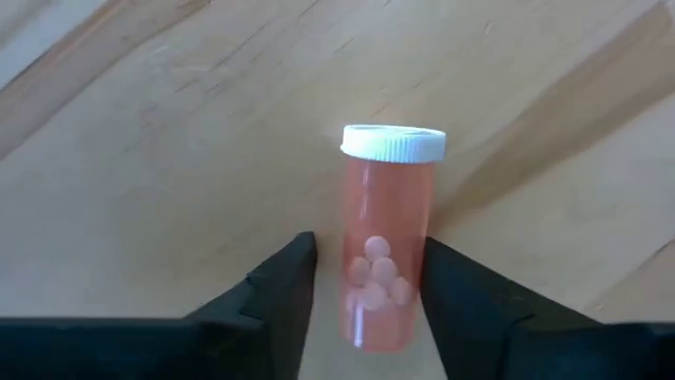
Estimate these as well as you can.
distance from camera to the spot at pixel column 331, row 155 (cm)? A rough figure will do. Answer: 10 cm
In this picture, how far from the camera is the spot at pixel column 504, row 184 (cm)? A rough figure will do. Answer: 11 cm
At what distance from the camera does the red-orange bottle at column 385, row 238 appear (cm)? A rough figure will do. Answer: 9 cm
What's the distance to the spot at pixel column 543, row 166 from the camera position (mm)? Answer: 111 mm
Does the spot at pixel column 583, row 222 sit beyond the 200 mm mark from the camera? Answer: no
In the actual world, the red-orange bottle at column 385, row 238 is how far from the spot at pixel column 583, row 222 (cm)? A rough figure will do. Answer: 8 cm
